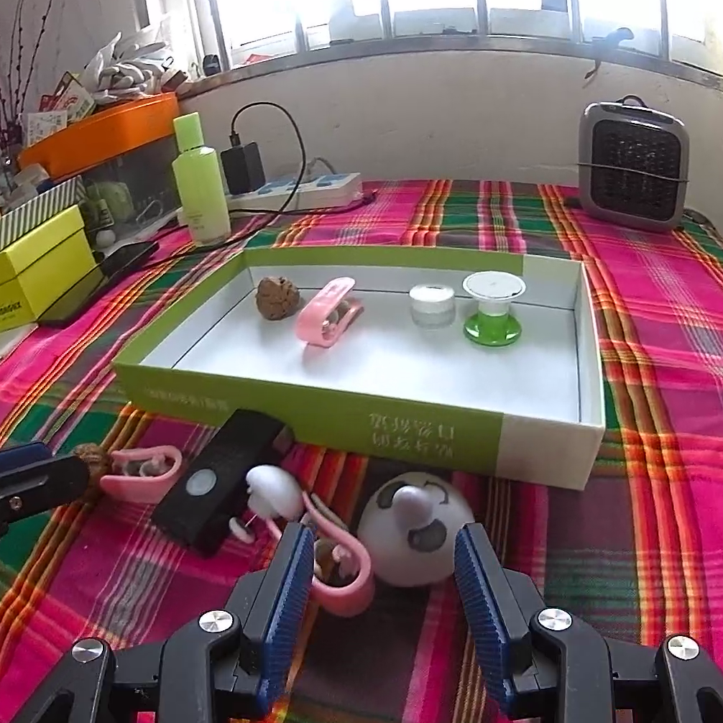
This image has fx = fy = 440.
If a visual-servo error is the pink clip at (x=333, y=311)'s pixel position minus the white round lid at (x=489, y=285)'s, does the x part of that error point right or left?
=> Left
To move the white round lid away from the middle of the image, do I slide it right or left?
=> Right
